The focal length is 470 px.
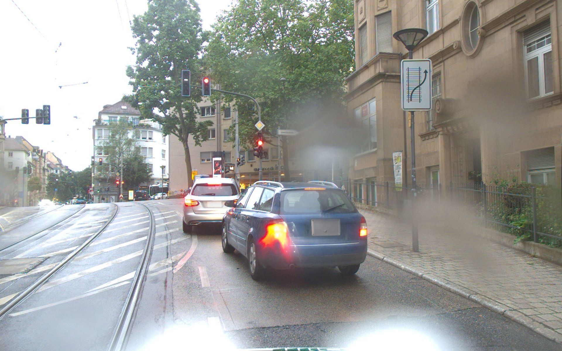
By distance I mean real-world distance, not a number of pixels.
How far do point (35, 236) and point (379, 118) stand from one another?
13.3 metres

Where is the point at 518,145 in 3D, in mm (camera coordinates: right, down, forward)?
(6399, -701, 12969)

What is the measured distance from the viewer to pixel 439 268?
781cm

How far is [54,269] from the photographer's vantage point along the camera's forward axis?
7994mm

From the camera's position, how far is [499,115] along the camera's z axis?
13.4 meters

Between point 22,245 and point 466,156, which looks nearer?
point 22,245

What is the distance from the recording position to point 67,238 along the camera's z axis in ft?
40.9

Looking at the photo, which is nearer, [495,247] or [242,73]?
[495,247]

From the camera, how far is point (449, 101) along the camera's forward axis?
15.5 m

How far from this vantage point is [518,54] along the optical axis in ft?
42.8

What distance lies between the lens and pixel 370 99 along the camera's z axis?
20588 millimetres

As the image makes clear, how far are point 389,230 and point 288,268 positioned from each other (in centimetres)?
671

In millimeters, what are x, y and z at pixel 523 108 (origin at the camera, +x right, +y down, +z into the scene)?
(6438, -1654, 12776)

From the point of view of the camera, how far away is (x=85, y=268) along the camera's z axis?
807 cm

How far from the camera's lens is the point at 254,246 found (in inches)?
288

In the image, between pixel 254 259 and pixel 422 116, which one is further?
pixel 422 116

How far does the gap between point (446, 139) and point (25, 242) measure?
12.8 meters

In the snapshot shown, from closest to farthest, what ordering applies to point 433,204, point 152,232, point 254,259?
point 254,259 < point 152,232 < point 433,204

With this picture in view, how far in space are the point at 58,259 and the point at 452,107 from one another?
12.3 meters

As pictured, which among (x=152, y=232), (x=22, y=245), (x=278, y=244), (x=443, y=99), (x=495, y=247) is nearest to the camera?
(x=278, y=244)

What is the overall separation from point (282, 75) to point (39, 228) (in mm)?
31662

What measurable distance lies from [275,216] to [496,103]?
943cm

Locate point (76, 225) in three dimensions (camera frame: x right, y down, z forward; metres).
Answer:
(-7.07, 1.70, 15.98)
